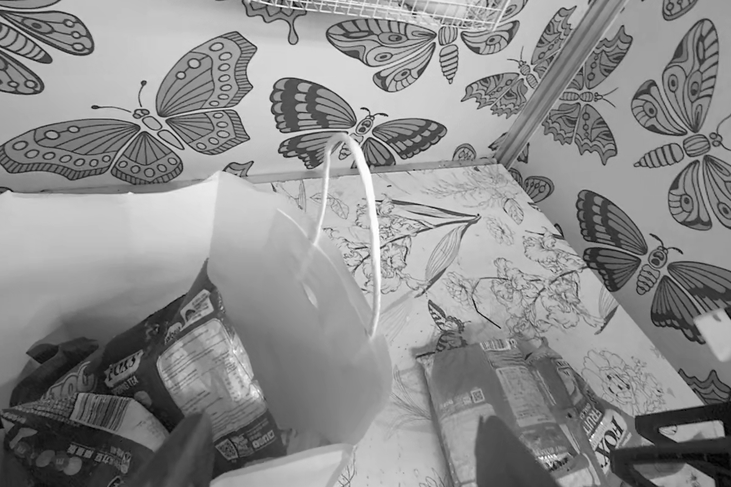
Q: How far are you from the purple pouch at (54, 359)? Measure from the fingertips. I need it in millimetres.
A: 284 mm away.
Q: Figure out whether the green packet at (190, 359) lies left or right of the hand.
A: Pretty sure it's left.
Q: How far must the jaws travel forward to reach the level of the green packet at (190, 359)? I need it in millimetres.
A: About 117 mm along the axis.
